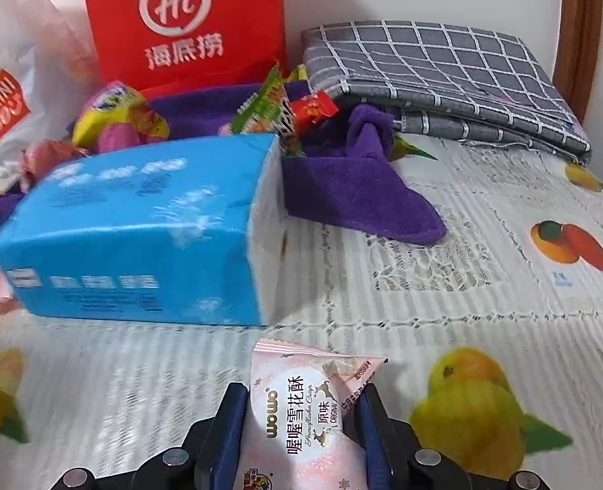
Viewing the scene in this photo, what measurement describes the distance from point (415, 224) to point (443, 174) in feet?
0.306

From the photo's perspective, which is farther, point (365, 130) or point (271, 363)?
point (365, 130)

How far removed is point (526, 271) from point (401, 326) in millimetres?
95

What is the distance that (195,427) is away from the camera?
0.273 ft

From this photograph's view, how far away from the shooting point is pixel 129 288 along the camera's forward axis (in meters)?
0.139

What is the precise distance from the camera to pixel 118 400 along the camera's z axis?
0.122m

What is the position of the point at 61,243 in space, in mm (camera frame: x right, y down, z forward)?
(-107, -6, 126)

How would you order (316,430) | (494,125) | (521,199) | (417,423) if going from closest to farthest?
(316,430)
(417,423)
(521,199)
(494,125)

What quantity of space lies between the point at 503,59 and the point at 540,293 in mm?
393

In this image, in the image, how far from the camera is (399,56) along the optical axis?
0.367 meters

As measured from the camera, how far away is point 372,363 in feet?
0.364

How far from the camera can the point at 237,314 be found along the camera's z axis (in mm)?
145

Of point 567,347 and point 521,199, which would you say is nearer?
point 567,347

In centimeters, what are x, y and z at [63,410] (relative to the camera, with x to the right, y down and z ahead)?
(-11.2, 7.1, 11.6)

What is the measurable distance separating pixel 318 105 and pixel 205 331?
0.207 meters

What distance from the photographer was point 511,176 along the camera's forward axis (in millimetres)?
264

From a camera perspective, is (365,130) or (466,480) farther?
(365,130)

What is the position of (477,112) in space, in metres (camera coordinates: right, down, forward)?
(0.167, -0.136, 0.284)

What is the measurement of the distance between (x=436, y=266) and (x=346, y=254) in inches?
1.99

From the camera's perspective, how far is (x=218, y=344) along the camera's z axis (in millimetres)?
144

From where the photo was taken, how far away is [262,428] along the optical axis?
0.299 ft

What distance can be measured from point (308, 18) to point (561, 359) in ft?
1.617

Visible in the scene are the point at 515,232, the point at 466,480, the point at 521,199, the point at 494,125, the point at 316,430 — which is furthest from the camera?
the point at 494,125
